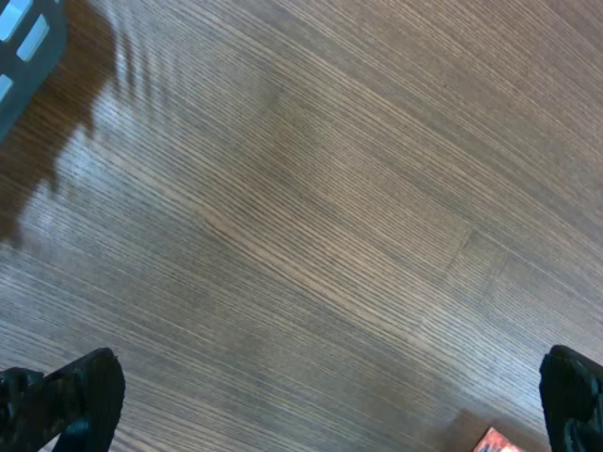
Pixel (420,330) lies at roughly 11 inches from the camera.
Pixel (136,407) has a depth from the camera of 10 inches.
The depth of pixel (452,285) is 11 inches.
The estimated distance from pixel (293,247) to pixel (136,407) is 5 inches.
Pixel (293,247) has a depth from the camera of 10 inches.
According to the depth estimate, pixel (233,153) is 10 inches from the camera.
